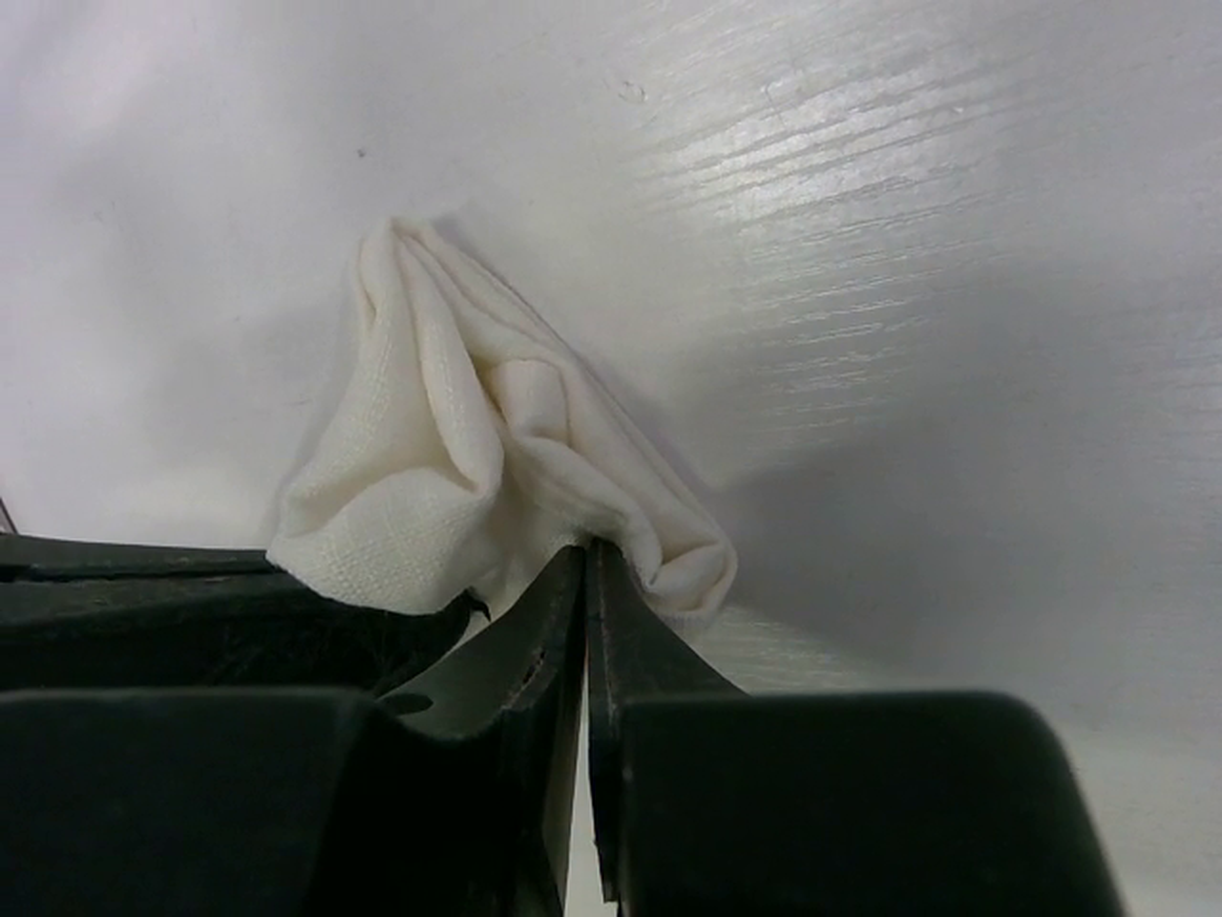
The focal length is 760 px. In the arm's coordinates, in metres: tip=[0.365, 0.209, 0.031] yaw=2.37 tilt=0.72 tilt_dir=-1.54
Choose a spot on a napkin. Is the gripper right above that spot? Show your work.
Napkin: pixel (449, 478)
Where the gripper would land: (601, 551)
Error right in the image: about -0.011 m
Error up in the image: about 0.024 m
Image right, in the arm's axes = (cos(yaw), sin(yaw)) = (cos(2.37), sin(2.37)) = (-0.717, 0.697)
Image up, in the arm's axes = (-sin(yaw), cos(yaw)) = (-0.697, -0.717)
Move = error right * image right + error up * image up = -0.011 * (-0.717, 0.697) + 0.024 * (-0.697, -0.717) = (-0.009, -0.025) m
New position = tip + move = (0.365, 0.209) + (-0.009, -0.025) = (0.356, 0.184) m
Length of the move = sqrt((-0.009)^2 + (-0.025)^2) = 0.027 m
Lined up (within 0.02 m)? 0.027 >= 0.02, so no
